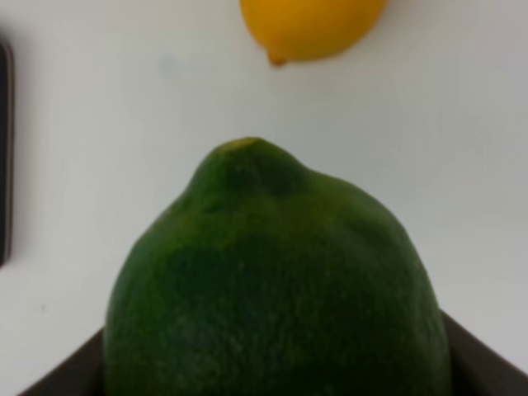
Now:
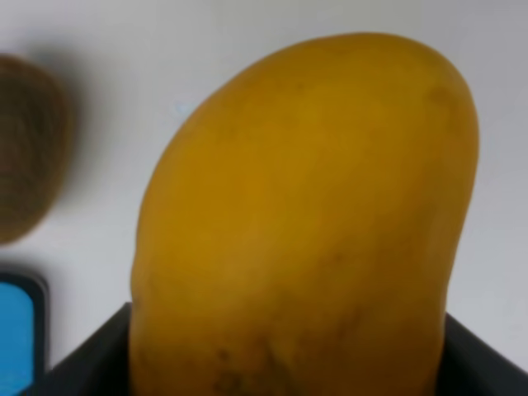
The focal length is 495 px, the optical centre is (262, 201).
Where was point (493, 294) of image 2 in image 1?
[518, 66]
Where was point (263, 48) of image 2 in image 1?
out of view
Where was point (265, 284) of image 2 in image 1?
out of view
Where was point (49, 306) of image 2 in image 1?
[17, 91]
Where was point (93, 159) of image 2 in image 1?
out of view
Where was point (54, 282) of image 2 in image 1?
[23, 63]
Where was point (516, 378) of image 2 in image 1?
on the gripper
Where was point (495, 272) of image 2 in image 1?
[520, 39]
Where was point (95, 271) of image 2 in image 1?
[68, 49]
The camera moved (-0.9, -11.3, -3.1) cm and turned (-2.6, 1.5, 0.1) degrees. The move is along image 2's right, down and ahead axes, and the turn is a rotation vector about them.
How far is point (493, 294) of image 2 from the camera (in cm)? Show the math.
In image 1: (518, 66)
Lens distortion: small
Corrected for the turn = (518, 66) rotated by (2.6, -1.5, -0.1) degrees = (505, 43)
Shift in y = 43 - 294 = -251 px
Pixels from centre = 43 - 201 = -158 px
Depth = (focal length · move down - pixels from centre · move ahead) / shift = (495 · (-11.3) - (-158) · (-3.1)) / (-251) = (-5593.5 - 489.8) / (-251) = -6083.3 / (-251) = 24.2 cm
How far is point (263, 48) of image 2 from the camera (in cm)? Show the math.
In image 1: out of view, so can't triangulate
Depth ≈ 21.6 cm
